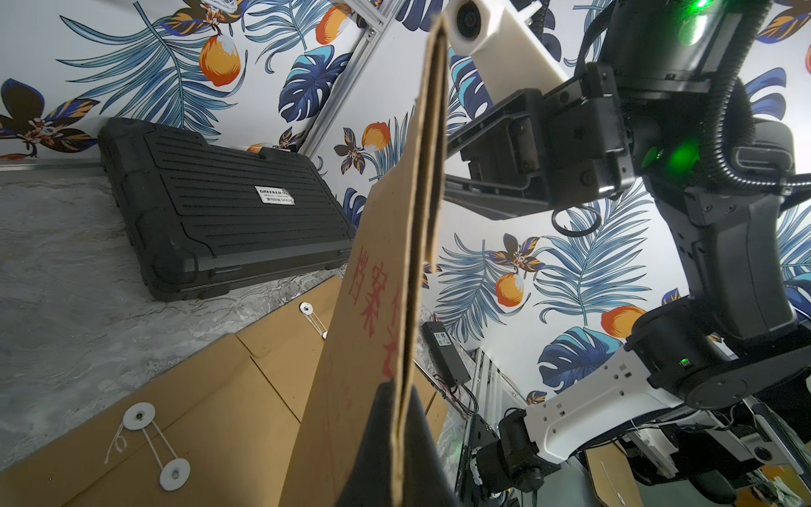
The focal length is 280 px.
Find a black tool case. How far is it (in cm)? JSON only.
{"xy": [235, 219], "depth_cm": 43.1}
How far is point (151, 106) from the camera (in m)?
0.462
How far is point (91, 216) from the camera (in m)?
0.374
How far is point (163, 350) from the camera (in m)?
0.335
